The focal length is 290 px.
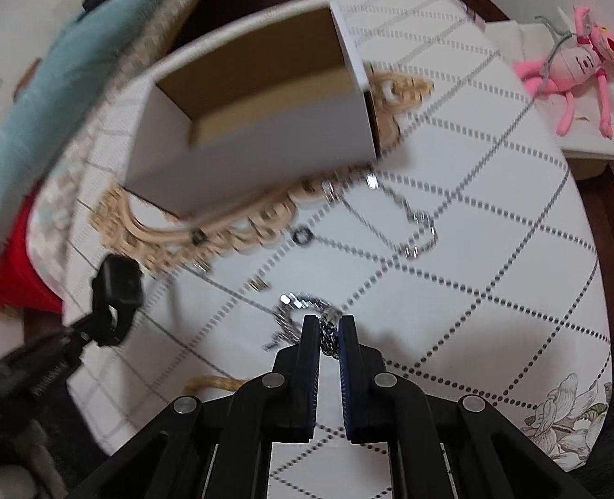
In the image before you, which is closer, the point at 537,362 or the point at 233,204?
the point at 537,362

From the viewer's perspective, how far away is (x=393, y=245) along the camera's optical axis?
17.2 cm

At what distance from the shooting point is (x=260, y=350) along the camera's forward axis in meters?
0.182

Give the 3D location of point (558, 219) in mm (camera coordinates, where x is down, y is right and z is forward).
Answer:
(-21, 169, 137)

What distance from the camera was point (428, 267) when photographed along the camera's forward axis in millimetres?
162

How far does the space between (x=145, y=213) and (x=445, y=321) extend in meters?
0.275

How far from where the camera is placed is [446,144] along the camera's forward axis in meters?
0.177

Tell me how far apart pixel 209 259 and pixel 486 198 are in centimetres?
20.3

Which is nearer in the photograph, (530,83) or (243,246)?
(243,246)

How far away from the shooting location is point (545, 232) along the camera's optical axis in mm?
140

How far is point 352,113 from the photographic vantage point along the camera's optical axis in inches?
5.59

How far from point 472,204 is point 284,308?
5.53 inches

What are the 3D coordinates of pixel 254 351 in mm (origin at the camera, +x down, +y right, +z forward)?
(68, -36, 183)

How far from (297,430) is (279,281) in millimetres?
131

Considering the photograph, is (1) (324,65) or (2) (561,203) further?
(1) (324,65)

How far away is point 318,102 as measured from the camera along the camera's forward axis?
5.22 inches

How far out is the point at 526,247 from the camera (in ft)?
0.468

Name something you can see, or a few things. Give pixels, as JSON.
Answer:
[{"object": "thin silver chain", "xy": [421, 217]}, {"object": "silver curb-chain bracelet", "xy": [300, 306]}, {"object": "pink plush toy", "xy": [572, 65]}]
